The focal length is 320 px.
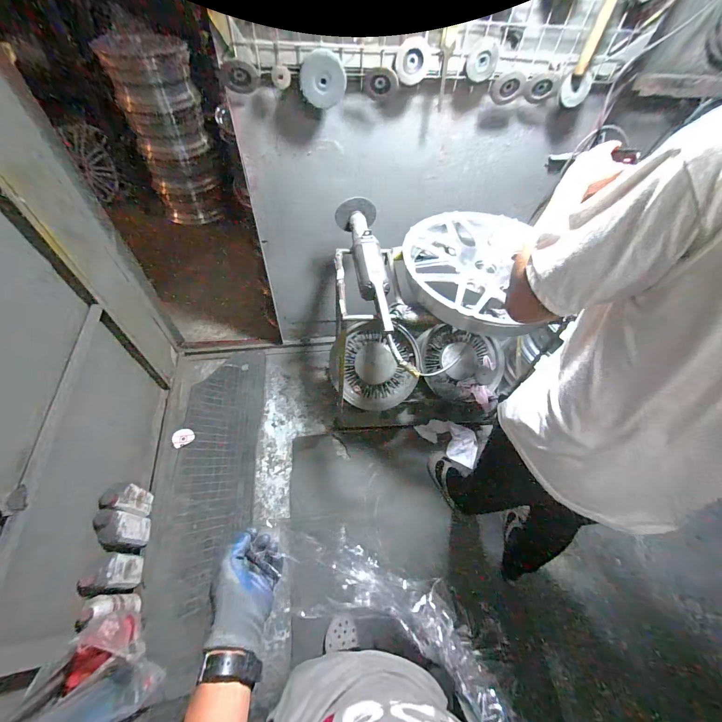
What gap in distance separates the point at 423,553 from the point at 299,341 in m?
1.015

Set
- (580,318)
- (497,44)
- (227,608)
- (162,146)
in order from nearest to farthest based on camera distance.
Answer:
1. (227,608)
2. (580,318)
3. (497,44)
4. (162,146)

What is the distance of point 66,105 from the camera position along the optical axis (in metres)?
1.666

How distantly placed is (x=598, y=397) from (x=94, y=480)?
1.291 metres

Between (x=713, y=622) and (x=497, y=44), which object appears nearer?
(x=497, y=44)

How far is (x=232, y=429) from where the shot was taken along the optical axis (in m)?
1.369

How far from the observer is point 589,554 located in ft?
3.778

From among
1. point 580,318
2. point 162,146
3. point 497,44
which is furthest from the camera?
point 162,146

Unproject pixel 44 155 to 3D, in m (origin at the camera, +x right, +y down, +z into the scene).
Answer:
(-0.829, -0.538, 0.843)

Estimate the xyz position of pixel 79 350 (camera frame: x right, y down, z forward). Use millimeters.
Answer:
(-822, -29, 942)

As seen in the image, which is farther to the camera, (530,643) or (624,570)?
(624,570)

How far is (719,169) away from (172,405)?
161.2cm

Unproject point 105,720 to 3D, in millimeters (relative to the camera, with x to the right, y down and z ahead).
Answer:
(-545, 766, 686)

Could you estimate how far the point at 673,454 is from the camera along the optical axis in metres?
0.468

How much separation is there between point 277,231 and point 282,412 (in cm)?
74.3

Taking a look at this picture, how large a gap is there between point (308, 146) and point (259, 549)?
3.404 feet

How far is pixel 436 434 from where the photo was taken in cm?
135.9

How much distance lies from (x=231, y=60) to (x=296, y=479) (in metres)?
1.290

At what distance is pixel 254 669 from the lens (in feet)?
1.192

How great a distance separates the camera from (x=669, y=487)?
1.638ft

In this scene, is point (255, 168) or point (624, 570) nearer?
point (255, 168)

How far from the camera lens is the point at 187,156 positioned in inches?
71.99

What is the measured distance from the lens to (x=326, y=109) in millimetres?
880
